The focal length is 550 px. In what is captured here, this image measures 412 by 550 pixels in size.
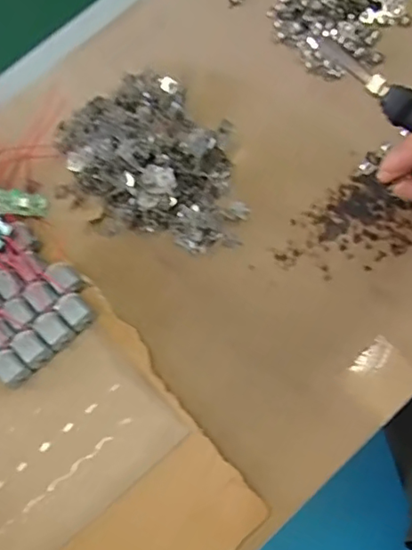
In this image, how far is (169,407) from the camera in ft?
1.219

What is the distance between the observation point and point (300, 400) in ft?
1.188

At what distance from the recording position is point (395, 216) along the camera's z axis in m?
0.401

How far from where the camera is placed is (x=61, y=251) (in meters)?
0.438

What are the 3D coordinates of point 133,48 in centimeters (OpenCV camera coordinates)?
(-5.7, -18.7, 50.3)

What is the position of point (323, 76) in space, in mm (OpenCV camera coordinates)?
(98, -159, 460)

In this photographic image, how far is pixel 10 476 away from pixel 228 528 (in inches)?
5.85

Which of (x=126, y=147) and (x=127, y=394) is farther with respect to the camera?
(x=126, y=147)

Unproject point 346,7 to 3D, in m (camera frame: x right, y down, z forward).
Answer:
(0.119, -0.218, 0.471)

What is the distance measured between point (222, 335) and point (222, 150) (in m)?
0.149

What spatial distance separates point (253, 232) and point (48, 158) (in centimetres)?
17.4

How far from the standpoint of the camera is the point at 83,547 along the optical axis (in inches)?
13.44

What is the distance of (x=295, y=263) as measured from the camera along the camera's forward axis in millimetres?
402

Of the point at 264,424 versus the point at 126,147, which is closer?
the point at 264,424

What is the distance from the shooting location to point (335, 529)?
0.935 meters

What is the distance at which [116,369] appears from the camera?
1.282 feet

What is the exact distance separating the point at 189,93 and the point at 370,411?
29.7 centimetres

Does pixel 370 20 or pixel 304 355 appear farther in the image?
pixel 370 20

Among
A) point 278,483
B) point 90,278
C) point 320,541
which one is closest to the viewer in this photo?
point 278,483

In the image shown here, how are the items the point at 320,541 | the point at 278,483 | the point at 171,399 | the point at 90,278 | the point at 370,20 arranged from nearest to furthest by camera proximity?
the point at 278,483 < the point at 171,399 < the point at 90,278 < the point at 370,20 < the point at 320,541

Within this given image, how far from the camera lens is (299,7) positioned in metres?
0.480

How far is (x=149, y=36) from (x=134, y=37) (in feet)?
0.047

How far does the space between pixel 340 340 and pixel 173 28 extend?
301 mm
